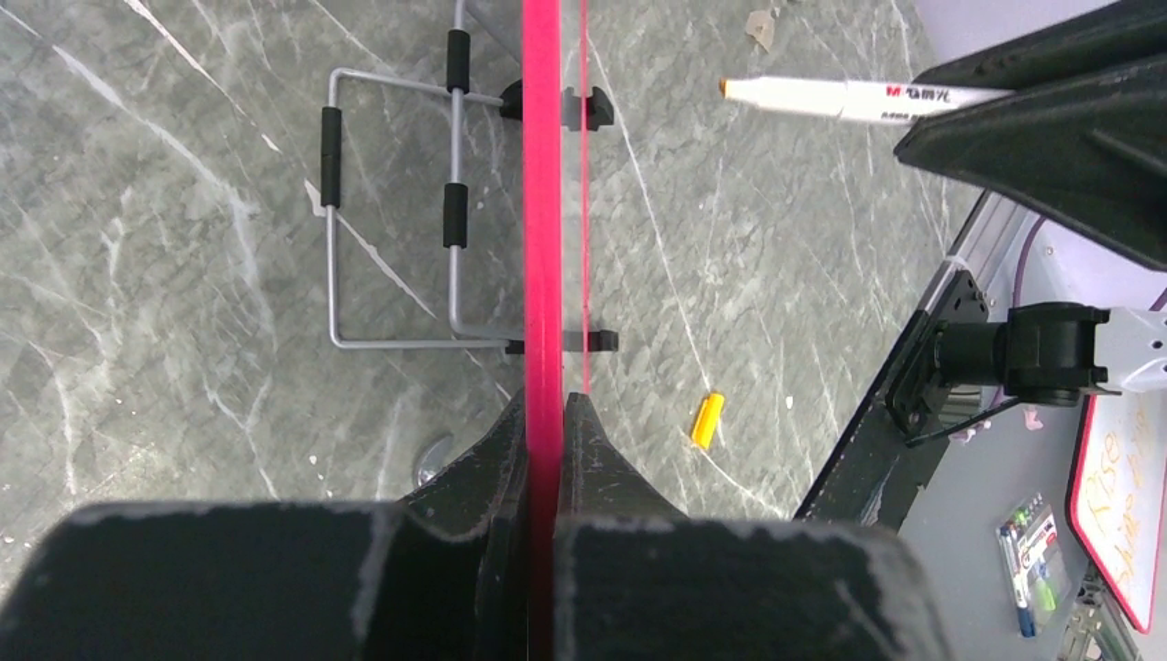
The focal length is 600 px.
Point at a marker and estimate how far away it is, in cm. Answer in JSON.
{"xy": [852, 97], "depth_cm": 14.4}
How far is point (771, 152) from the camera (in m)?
0.499
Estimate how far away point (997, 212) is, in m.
0.689
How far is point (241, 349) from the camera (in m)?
0.298
